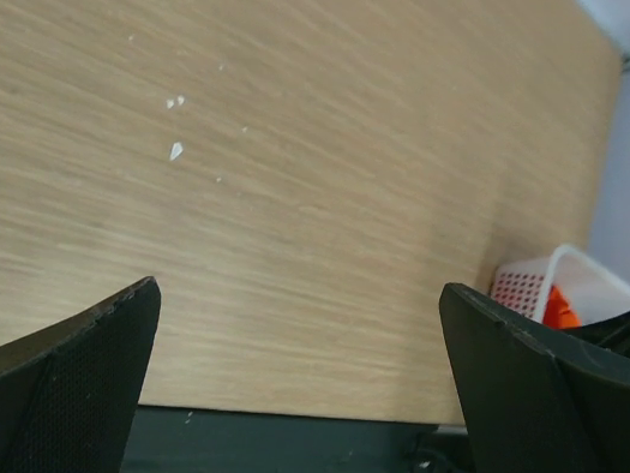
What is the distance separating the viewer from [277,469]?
1.640 feet

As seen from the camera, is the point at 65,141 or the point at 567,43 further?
the point at 567,43

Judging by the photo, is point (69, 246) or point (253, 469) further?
point (253, 469)

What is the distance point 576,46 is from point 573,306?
0.44 meters

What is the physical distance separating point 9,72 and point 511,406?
39.3 centimetres

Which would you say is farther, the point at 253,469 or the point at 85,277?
the point at 253,469

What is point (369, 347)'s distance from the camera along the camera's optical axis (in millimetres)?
566

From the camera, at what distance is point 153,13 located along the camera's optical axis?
396 millimetres

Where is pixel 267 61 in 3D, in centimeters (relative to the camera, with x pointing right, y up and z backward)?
(-4.7, 17.2, -46.1)

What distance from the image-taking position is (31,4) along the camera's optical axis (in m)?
0.35

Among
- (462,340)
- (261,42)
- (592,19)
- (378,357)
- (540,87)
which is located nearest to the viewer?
(462,340)

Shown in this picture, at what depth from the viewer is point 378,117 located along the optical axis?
0.55 meters

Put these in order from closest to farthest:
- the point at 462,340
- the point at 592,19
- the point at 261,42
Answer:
the point at 462,340 → the point at 261,42 → the point at 592,19

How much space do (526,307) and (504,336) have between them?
1.813 ft

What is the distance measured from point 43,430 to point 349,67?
1.628 feet

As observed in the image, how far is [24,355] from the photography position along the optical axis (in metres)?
0.09

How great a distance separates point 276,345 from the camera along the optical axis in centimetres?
49.2

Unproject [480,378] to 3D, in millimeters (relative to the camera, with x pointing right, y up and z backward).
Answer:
(41, -36, -118)

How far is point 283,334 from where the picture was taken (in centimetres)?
49.6

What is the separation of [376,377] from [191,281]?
0.27 metres

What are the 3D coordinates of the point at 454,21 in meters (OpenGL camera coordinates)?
(0.182, 0.282, -0.611)

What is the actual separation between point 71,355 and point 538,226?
780 mm

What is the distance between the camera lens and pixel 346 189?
52.8 centimetres
